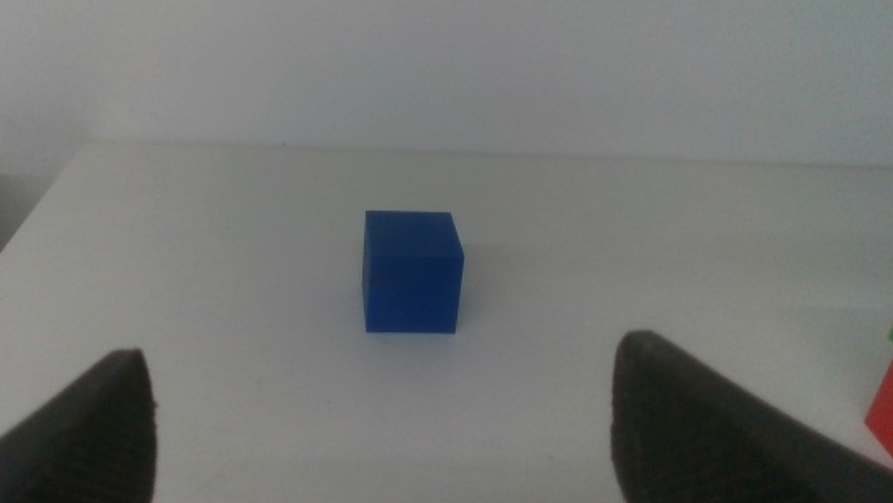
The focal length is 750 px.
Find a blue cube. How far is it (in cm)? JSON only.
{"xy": [411, 263], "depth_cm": 38.8}
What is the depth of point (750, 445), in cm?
8.3
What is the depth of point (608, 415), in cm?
36.6
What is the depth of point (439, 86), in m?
0.61
